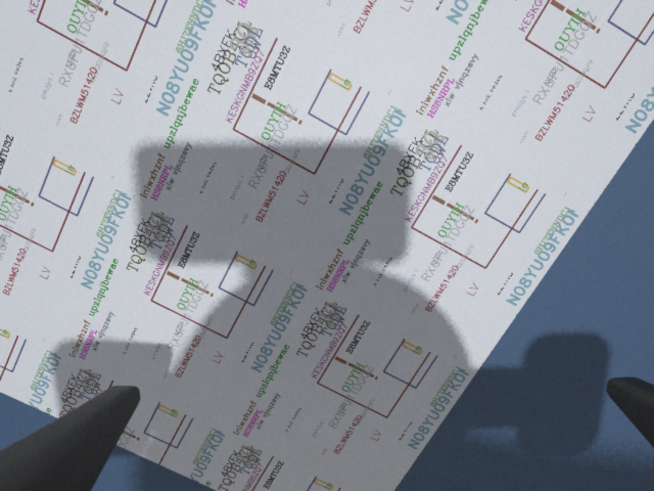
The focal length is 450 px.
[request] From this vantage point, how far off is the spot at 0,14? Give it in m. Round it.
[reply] Roughly 0.12 meters.
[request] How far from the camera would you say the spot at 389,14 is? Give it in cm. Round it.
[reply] Roughly 11 centimeters.
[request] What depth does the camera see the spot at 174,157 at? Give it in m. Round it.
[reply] Roughly 0.12 meters.
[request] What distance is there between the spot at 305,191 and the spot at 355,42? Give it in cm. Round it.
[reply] Roughly 4 centimeters.
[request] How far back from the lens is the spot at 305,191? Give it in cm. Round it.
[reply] Roughly 13 centimeters.
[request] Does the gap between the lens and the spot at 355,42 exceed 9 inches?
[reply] No.
